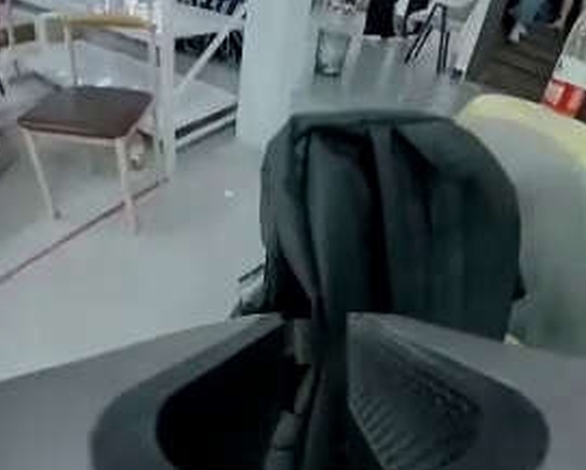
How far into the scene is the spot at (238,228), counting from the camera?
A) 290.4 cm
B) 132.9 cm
B)
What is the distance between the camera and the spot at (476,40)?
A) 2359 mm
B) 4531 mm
A)
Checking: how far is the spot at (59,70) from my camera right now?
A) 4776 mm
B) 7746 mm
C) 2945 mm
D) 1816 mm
D)
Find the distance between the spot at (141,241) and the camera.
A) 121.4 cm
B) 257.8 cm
A)
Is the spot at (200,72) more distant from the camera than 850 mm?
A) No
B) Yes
B)
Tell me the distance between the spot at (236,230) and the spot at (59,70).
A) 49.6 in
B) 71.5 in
B)
